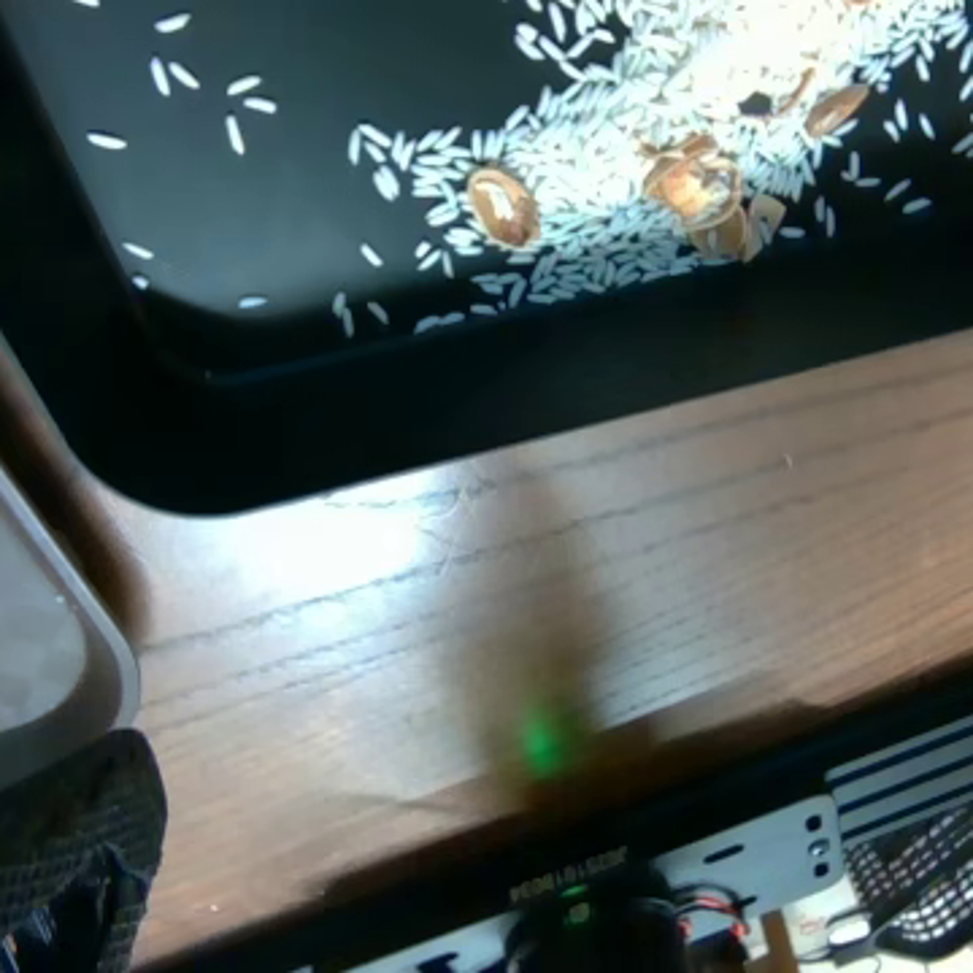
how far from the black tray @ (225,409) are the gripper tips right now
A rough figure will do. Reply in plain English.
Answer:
141 millimeters away.
